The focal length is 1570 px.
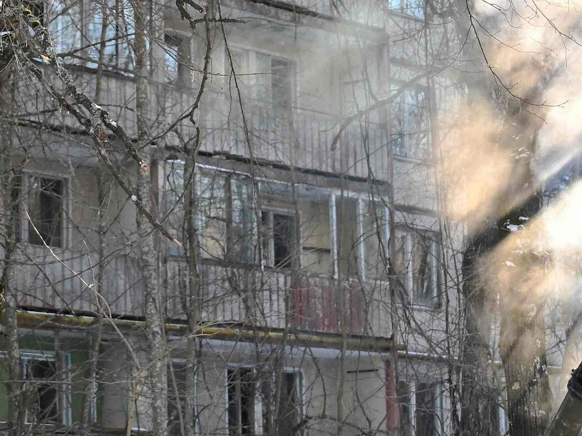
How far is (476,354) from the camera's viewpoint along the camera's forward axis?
19956mm

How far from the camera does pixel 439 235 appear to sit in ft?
66.5

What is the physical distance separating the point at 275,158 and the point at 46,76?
11.1 m

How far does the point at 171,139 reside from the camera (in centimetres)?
2191

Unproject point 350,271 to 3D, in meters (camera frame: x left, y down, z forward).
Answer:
(-0.88, 0.80, 23.56)

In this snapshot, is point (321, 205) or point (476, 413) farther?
point (321, 205)

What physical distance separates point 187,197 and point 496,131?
31.2 ft

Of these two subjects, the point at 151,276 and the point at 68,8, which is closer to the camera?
the point at 68,8

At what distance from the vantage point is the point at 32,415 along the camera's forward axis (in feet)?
59.8

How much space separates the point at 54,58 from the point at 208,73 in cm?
157

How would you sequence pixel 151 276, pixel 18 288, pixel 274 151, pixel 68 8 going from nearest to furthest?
pixel 68 8 → pixel 151 276 → pixel 18 288 → pixel 274 151

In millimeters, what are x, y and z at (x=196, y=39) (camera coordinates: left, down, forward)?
(993, -1874, 16400)

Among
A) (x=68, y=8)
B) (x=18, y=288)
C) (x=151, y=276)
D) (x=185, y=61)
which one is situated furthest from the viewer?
(x=18, y=288)

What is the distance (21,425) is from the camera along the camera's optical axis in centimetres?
1602

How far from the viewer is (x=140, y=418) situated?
1881 centimetres

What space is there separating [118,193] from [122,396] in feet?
10.5

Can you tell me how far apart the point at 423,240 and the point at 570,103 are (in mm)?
2781

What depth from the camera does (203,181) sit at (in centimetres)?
2128

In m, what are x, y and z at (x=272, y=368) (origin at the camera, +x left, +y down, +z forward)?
(0.22, 1.80, 18.88)

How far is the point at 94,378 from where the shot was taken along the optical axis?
49.8ft

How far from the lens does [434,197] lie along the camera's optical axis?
967 inches

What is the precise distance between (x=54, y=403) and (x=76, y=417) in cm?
351
